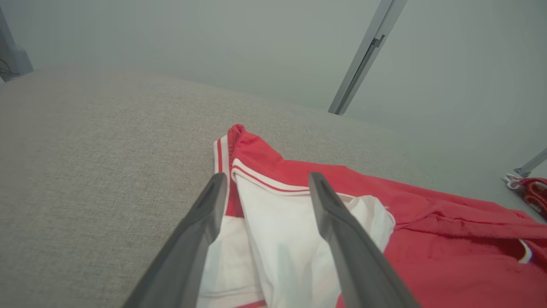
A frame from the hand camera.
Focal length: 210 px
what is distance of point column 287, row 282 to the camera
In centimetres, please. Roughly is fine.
13 cm
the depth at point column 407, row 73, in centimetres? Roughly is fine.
66 cm
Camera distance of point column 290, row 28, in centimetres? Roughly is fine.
56 cm
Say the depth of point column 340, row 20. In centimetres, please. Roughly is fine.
56 cm
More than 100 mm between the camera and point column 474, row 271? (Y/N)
Y
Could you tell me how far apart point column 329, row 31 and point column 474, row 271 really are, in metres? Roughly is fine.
0.61 m
